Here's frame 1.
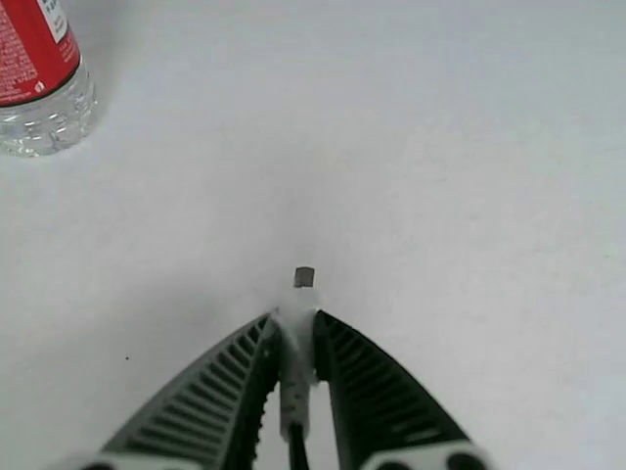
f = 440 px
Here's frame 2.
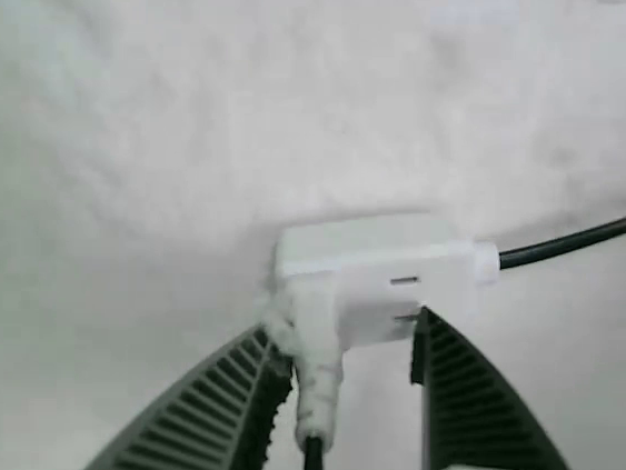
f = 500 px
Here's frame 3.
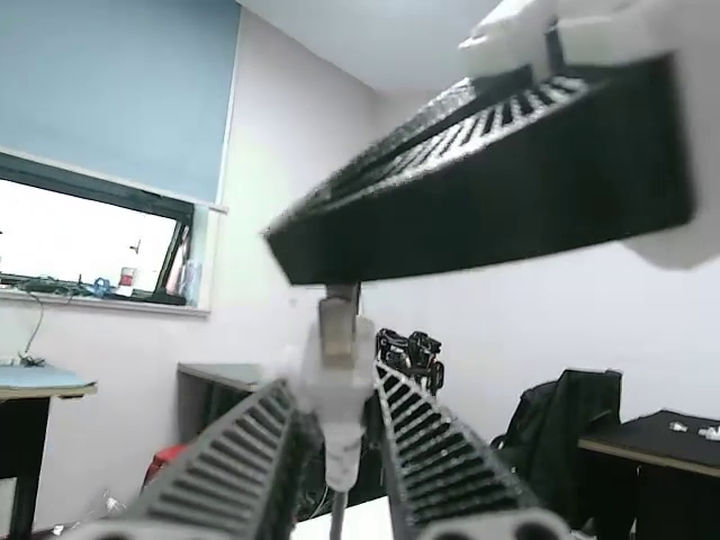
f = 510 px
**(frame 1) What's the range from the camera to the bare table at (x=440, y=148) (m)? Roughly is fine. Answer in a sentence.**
The depth is 0.21 meters.

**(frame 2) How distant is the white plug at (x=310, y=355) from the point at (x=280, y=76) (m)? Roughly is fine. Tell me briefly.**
About 0.06 meters apart.

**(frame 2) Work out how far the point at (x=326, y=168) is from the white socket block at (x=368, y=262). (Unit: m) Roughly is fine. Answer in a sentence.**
I get 0.03 meters.

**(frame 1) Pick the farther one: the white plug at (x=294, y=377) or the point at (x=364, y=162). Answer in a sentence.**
The point at (x=364, y=162) is deeper.

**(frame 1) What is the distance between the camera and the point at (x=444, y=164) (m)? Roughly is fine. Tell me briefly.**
About 0.21 meters from the camera.

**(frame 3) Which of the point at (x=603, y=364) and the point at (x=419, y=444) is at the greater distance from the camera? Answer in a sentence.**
That would be the point at (x=603, y=364).

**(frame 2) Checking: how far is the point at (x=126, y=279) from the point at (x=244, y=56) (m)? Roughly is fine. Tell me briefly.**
approx 0.07 meters

